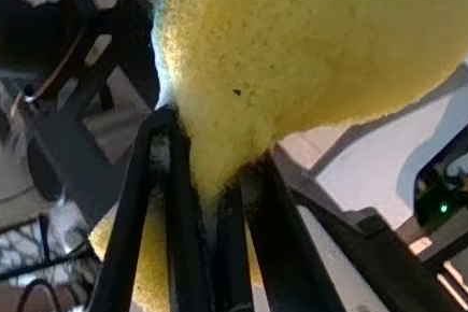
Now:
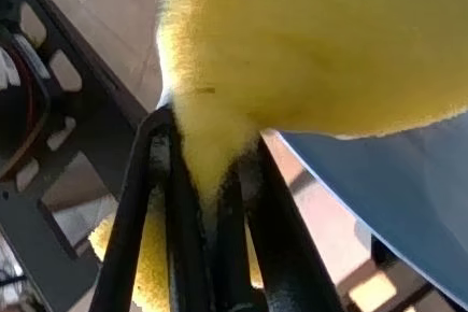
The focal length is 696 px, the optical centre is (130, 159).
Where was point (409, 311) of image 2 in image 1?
[447, 262]
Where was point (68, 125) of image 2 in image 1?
[103, 42]
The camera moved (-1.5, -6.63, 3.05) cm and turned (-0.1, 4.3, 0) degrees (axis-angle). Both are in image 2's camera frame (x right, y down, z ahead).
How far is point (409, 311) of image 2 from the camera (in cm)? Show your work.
In image 1: (447, 262)
Lens distortion: small
With the camera's turn undone = (447, 262) rotated by (0.1, -4.3, 0) degrees = (386, 258)
Shift in y = 258 - 311 = -53 px
Pixels from centre = 258 - 159 = 99 px
Depth = (focal length * move down - pixels from centre * move ahead) / shift = (696 * (-6.63) - 99 * 3.05) / (-53) = (-4614.48 - 301.95) / (-53) = -4916.43 / (-53) = 92.8 cm
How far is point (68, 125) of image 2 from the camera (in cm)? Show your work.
In image 1: (103, 42)
Lens distortion: small
With the camera's turn undone = (103, 42) rotated by (0.1, -4.3, 0) degrees = (50, 40)
Shift in y = 40 - 125 = -85 px
Pixels from centre = 40 - 159 = -119 px
Depth = (focal length * move down - pixels from centre * move ahead) / shift = (696 * (-6.63) - (-119) * 3.05) / (-85) = (-4614.48 - (-362.95)) / (-85) = -4251.53 / (-85) = 50.0 cm
